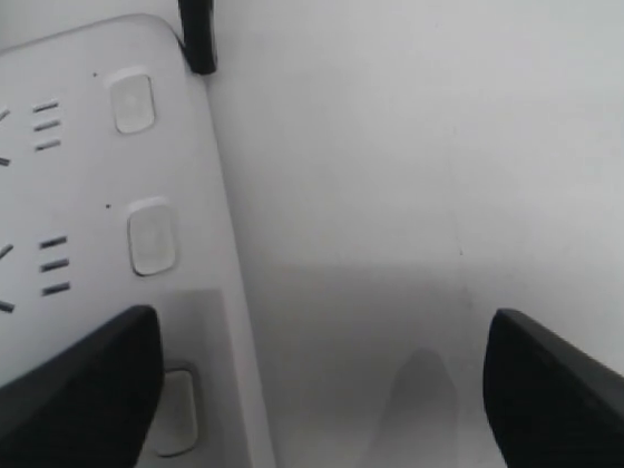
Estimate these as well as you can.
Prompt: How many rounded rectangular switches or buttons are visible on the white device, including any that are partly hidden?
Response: Three

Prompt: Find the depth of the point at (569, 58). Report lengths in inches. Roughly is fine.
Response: 6in

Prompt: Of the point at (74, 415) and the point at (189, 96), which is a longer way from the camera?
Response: the point at (189, 96)

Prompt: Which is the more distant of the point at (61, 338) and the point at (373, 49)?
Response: the point at (373, 49)

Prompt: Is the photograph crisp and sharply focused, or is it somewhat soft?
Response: Somewhat soft

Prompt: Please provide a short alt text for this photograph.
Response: A white device resembling a power strip lies on a pale surface, with dark gripper fingers in the foreground.

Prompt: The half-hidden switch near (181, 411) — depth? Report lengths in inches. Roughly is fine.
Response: 5in

